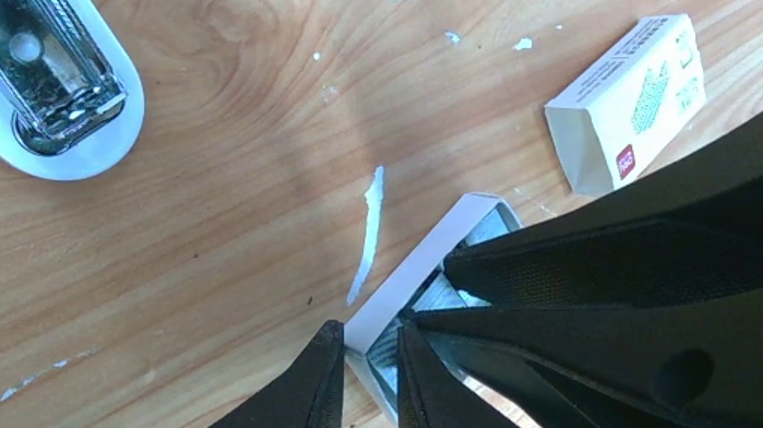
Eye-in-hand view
> What distance is the small white box at (618, 114) from the camera at? Use centimetres. Roughly is fine.
The photo places the small white box at (618, 114) at a depth of 18 centimeters.
> how wide the small white box at (618, 114) is? Use centimetres. Roughly is fine.
The real-world width of the small white box at (618, 114) is close to 3 centimeters.
> Estimate the physical length of the small white box at (618, 114) from the picture. Use centimetres. Roughly is fine.
Based on the photo, the length of the small white box at (618, 114) is estimated at 6 centimeters.
